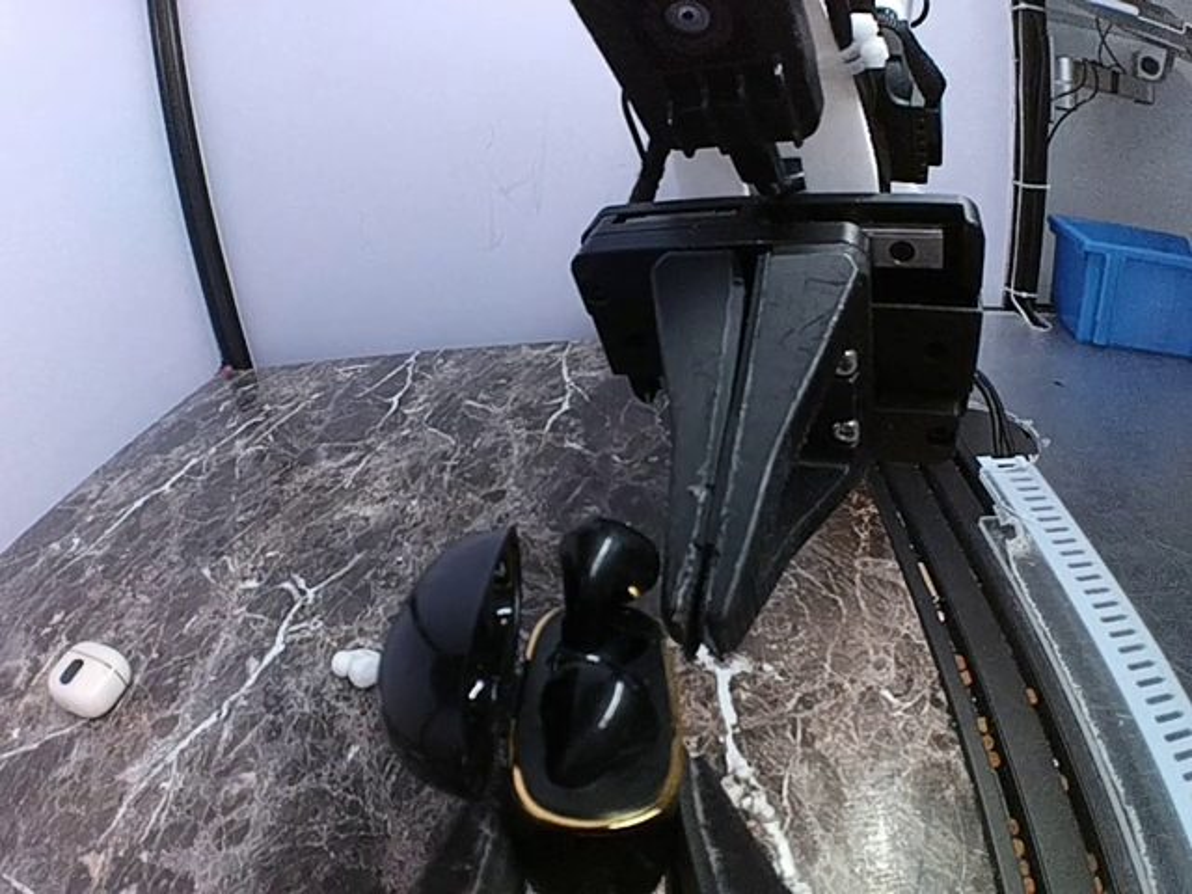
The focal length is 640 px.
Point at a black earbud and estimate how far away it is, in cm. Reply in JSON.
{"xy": [609, 559], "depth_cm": 10.4}
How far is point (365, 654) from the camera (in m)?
0.284
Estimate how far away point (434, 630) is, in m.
0.084
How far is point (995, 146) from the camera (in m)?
0.552
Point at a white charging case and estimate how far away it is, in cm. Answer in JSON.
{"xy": [94, 675], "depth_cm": 25.8}
